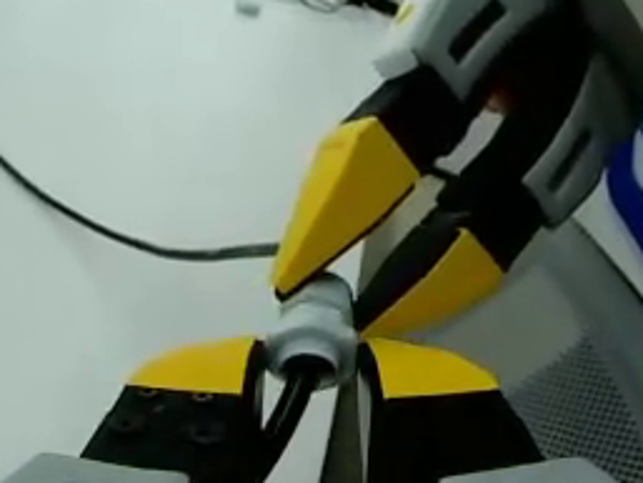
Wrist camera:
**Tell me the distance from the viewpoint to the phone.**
This photo doesn't show any phone.

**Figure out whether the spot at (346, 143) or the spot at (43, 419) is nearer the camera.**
the spot at (346, 143)

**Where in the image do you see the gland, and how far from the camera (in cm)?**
(308, 324), 12.4 cm

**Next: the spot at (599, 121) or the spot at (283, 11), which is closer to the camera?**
the spot at (599, 121)

